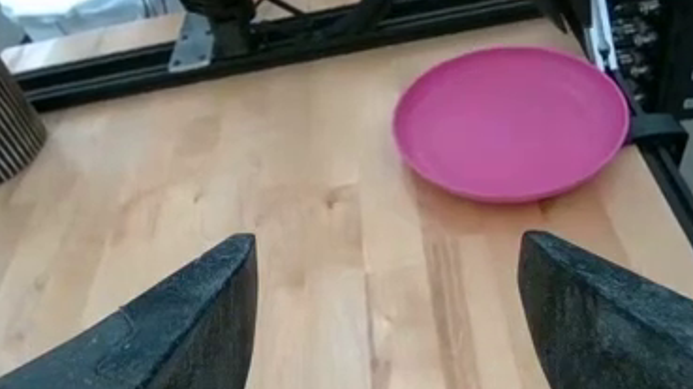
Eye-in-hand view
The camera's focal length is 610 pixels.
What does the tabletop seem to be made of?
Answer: Light-coloured wood
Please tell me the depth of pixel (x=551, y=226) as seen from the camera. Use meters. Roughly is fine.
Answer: 0.47 metres.
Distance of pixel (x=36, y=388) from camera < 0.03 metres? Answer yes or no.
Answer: No.
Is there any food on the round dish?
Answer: No, the dish is empty.
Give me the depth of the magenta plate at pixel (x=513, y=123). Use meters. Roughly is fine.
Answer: 0.56 metres.
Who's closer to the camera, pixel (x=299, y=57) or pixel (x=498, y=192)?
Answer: Pixel (x=498, y=192).
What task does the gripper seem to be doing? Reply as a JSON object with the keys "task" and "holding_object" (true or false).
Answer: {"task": "unclear, possibly moving objects on a tabletop", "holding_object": false}
